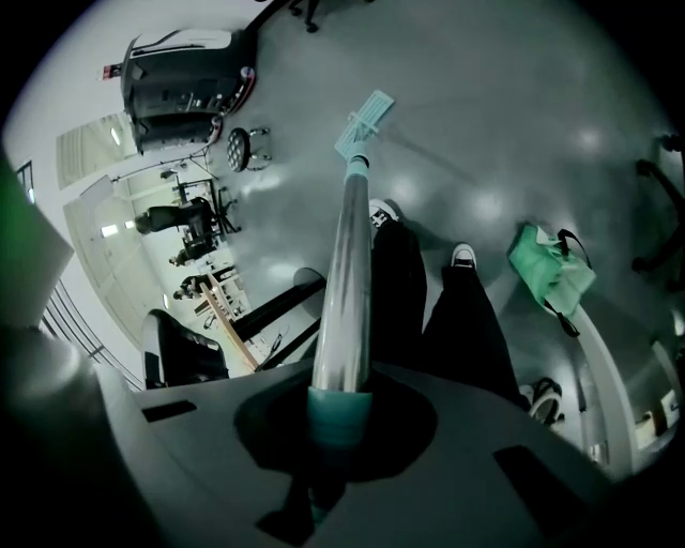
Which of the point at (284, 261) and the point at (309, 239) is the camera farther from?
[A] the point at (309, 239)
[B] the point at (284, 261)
[B]
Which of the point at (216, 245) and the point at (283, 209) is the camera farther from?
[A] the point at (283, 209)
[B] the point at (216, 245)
[B]
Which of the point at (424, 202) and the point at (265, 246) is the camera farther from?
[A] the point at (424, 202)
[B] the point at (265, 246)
[B]
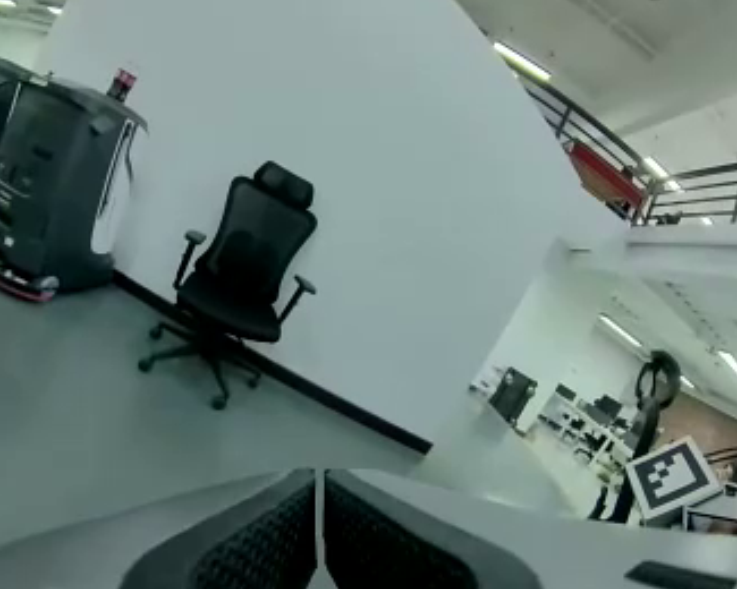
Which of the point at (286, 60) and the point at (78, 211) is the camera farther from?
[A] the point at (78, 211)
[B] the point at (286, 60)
[B]
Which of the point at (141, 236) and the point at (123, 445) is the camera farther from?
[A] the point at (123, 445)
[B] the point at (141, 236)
[B]
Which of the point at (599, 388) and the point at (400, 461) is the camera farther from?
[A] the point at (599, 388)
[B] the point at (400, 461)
[A]
